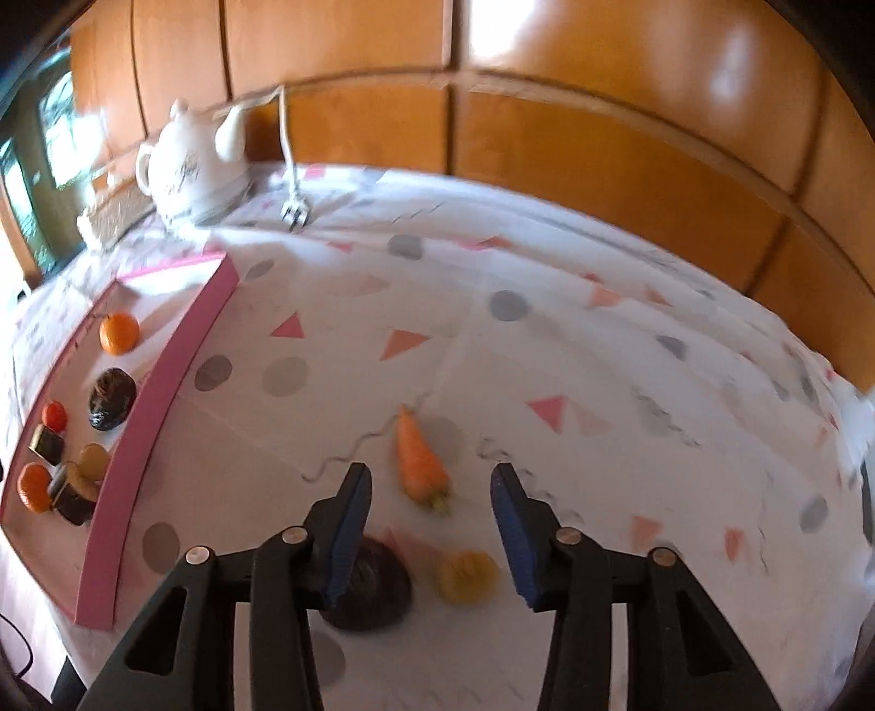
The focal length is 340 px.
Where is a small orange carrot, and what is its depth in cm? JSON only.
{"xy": [418, 462], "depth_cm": 15.3}
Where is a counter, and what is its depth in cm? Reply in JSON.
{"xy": [601, 339], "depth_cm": 22.1}
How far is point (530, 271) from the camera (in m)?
0.236
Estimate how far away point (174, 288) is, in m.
0.249
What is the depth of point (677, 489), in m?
0.157
